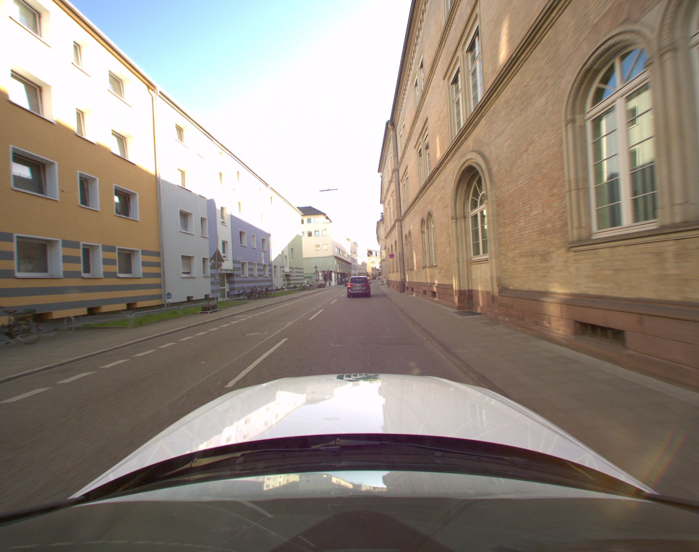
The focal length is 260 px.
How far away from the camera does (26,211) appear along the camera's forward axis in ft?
28.0

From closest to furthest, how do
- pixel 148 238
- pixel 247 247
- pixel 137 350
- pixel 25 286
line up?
pixel 137 350 < pixel 25 286 < pixel 148 238 < pixel 247 247

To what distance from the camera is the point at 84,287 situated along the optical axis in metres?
10.2

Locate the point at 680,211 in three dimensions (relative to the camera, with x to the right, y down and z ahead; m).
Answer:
(3.74, -0.71, 3.00)

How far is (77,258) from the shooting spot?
1000cm

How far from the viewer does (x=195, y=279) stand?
16.8 m

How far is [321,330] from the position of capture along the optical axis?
753cm

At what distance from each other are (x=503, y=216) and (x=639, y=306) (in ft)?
12.0

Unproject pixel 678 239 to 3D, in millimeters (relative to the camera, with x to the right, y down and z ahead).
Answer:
(3691, -395, 2978)

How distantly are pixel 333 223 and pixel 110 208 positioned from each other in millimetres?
53682

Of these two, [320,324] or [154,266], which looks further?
[154,266]

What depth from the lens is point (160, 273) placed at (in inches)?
554

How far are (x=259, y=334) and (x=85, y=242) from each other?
8964 millimetres

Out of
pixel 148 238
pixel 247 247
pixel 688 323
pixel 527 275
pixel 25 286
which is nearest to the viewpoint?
pixel 688 323

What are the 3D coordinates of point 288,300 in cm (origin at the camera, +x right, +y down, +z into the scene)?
(-550, 209, 2166)

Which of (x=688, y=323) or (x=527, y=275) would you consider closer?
(x=688, y=323)

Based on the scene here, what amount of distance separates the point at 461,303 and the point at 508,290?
2932 mm

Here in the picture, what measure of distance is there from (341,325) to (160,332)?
598 cm

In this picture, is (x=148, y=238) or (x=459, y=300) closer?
(x=459, y=300)

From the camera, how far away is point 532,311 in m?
5.48

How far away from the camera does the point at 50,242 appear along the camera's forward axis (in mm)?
9406

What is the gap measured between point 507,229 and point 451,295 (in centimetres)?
449

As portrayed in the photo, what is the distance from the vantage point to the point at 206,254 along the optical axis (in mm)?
18115
